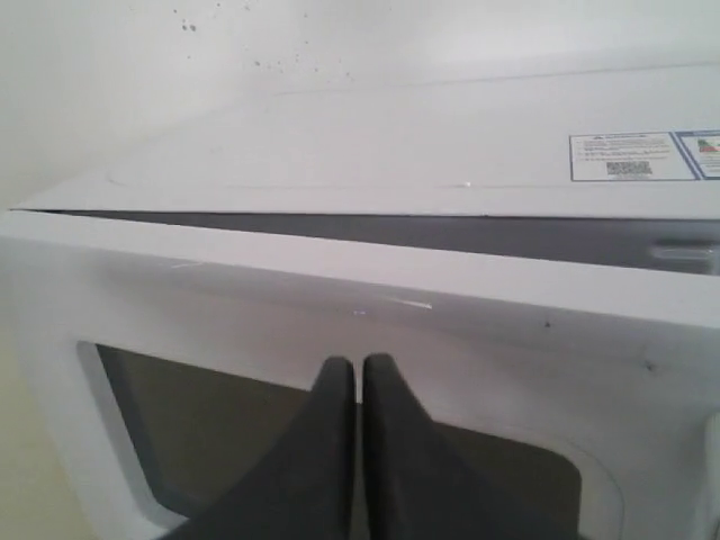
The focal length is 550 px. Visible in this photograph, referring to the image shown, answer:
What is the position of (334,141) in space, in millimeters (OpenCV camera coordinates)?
(-14, -65, 339)

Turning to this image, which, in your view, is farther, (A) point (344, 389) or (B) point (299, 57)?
(B) point (299, 57)

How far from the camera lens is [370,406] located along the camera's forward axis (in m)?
0.093

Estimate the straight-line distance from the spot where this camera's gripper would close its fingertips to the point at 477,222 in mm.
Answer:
104

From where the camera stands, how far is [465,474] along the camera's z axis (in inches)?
2.87

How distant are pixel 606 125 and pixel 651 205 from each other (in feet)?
0.350

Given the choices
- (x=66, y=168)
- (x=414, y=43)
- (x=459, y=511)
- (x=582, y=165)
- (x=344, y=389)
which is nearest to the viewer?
(x=459, y=511)

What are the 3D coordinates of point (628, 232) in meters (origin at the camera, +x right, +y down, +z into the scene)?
(0.091, -0.005, 0.188)

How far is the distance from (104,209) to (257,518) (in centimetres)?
24.5

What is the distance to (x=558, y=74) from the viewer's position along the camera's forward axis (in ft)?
1.427

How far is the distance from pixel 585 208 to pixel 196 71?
0.469 meters

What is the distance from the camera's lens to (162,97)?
0.590 meters

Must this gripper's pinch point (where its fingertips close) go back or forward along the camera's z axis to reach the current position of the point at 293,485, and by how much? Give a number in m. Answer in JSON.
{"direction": "back", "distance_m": 0.050}

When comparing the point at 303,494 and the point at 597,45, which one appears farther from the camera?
the point at 597,45

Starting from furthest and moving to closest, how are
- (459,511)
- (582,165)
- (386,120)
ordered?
1. (386,120)
2. (582,165)
3. (459,511)

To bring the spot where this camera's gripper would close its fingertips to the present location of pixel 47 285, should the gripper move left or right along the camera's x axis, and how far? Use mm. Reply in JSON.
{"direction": "left", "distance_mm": 141}

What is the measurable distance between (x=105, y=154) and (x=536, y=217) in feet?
1.914

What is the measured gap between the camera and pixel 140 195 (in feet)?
0.943

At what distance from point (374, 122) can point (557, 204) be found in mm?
191

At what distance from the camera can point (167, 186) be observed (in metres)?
0.296

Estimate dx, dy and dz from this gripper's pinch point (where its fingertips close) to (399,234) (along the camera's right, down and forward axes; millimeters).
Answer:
(16, -37, 88)

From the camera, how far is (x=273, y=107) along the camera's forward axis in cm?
47.8

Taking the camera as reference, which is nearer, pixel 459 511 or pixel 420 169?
pixel 459 511

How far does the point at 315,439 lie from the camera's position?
0.268ft

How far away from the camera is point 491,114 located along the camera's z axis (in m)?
0.342

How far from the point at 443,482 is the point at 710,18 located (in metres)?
0.452

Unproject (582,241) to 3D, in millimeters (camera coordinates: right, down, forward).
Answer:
(77, -2, 191)
